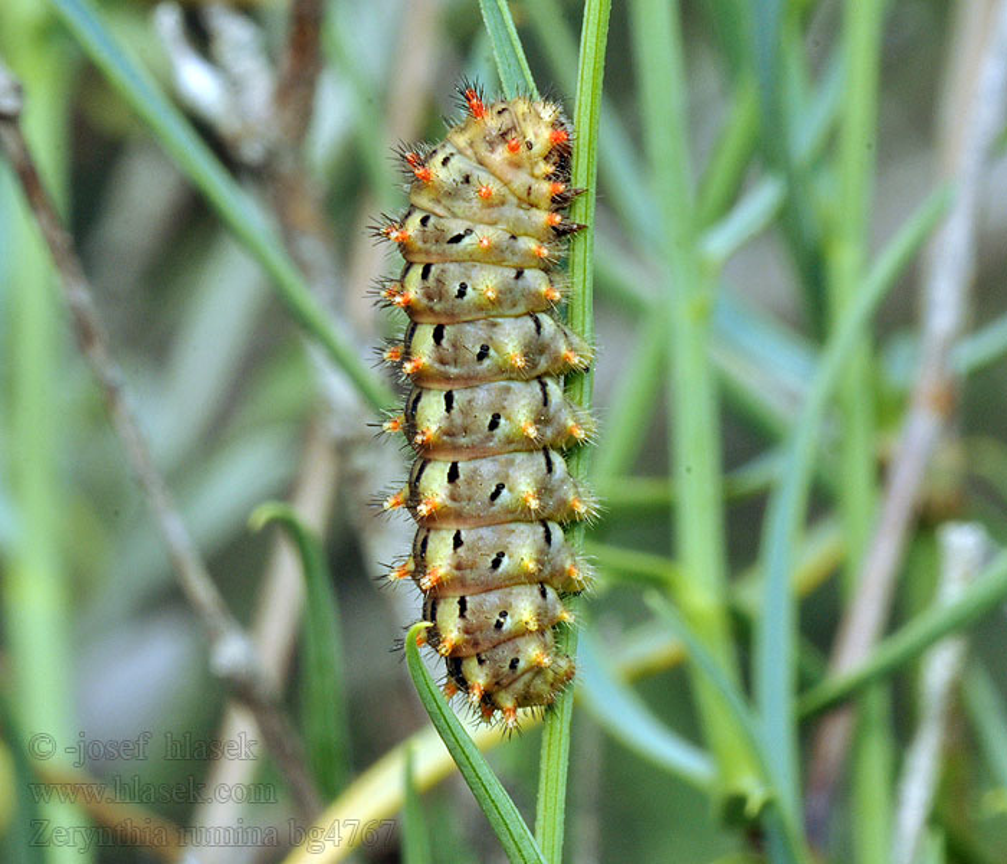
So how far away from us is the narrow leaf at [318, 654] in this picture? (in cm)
The narrow leaf at [318, 654] sits about 9.1 cm away.

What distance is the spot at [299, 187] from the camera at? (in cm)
About 11.4 cm from the camera.

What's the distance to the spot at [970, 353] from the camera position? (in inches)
That's 4.3 in.

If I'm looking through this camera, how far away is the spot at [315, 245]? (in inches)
4.5 in from the camera.

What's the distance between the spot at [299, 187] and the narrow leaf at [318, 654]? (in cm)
Roughly 3.5 cm.

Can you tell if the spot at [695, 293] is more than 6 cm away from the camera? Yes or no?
yes

